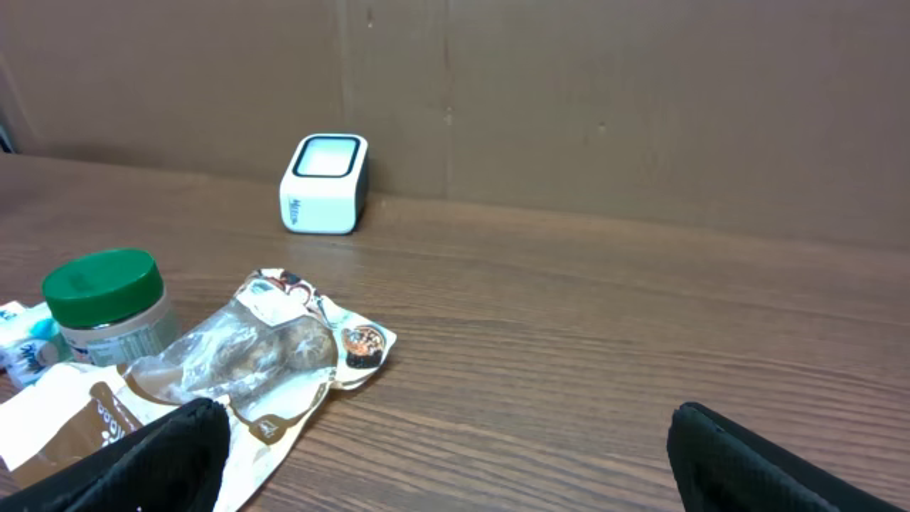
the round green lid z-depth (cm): 30
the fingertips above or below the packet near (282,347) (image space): below
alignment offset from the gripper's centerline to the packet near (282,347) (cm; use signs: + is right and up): -12, -13
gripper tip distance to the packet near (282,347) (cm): 26
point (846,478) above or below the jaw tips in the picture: below
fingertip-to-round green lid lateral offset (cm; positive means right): -23
